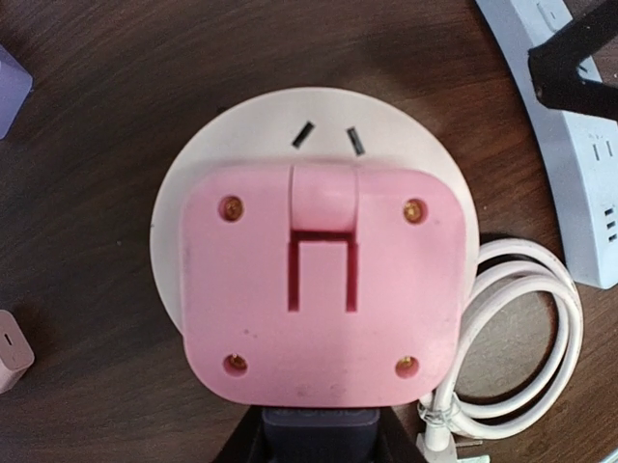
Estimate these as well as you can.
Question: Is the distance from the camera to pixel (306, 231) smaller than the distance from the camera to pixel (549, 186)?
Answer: yes

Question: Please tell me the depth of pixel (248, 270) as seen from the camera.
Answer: 2.7 in

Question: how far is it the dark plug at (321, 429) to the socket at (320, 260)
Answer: 1.6 in

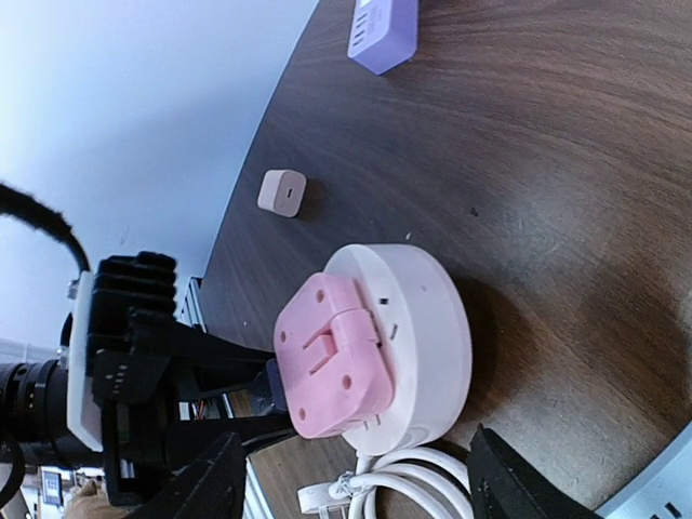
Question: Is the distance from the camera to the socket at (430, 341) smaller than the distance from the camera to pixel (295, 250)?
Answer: yes

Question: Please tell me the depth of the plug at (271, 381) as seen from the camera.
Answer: 6.7 in

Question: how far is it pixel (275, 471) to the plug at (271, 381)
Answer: 7.5 in

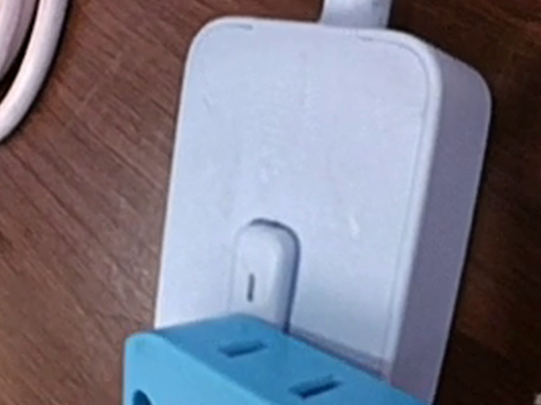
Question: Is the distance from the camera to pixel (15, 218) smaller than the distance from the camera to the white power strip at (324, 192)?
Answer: no

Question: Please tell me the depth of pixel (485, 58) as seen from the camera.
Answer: 4.2 in

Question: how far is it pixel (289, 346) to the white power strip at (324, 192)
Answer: 0.8 in

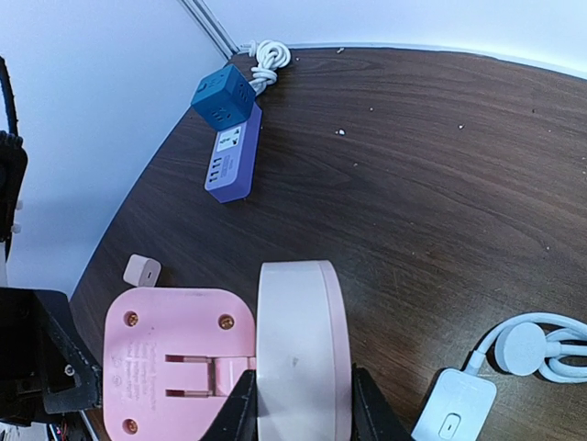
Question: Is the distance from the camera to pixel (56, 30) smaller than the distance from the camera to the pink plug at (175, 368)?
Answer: no

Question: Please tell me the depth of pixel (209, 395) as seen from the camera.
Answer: 3.7 in

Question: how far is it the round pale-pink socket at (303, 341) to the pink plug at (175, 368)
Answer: 1.9 in

